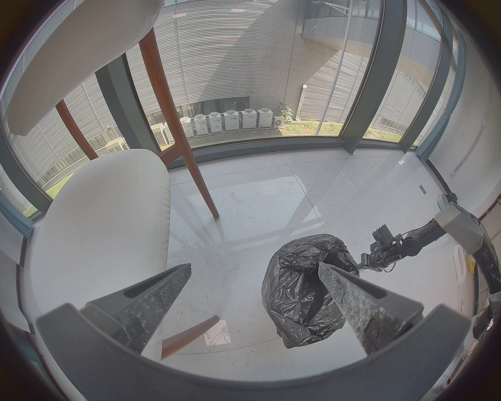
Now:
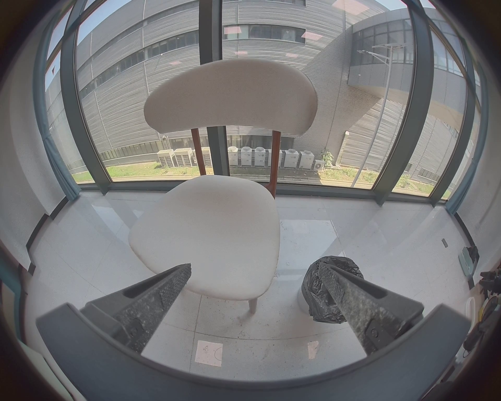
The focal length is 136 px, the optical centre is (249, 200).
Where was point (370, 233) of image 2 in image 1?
[345, 187]
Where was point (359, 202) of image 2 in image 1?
[327, 152]
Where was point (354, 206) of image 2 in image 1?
[321, 157]
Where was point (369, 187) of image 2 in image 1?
[336, 135]
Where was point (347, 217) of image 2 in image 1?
[315, 171]
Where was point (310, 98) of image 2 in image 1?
moved
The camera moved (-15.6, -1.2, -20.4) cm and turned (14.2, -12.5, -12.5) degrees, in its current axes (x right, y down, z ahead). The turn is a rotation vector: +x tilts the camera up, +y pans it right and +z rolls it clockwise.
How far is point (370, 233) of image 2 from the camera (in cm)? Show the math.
Match in image 1: (345, 187)
Lens distortion: too large to triangulate
Estimated depth: about 78.0 cm
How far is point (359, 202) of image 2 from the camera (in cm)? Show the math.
Match in image 1: (327, 152)
Lens distortion: too large to triangulate
Estimated depth: about 101.5 cm
